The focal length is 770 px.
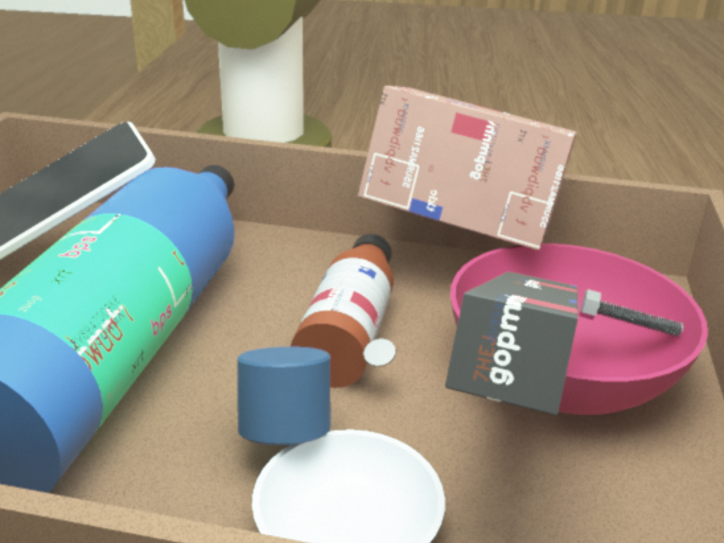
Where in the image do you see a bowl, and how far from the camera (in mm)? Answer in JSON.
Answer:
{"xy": [352, 494], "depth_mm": 399}

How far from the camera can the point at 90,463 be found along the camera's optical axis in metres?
0.419

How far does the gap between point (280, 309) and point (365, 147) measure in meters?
0.338

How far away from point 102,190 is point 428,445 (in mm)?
286

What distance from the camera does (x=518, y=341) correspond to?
0.289m

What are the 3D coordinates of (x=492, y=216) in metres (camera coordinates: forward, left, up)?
(0.516, -0.087, 0.037)

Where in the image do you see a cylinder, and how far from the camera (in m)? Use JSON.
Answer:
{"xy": [283, 395], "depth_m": 0.385}

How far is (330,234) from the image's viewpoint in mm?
656

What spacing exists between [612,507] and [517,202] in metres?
0.202

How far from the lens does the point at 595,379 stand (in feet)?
1.325

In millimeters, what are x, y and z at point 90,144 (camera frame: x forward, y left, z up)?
(585, 204, 96)

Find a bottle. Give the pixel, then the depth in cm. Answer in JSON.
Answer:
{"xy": [65, 334], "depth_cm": 38.6}

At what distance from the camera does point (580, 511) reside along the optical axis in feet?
1.305

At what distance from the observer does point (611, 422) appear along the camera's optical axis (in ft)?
1.504

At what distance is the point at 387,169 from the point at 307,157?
0.119 metres

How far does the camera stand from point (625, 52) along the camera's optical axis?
1.248 m

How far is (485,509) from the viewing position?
15.66 inches
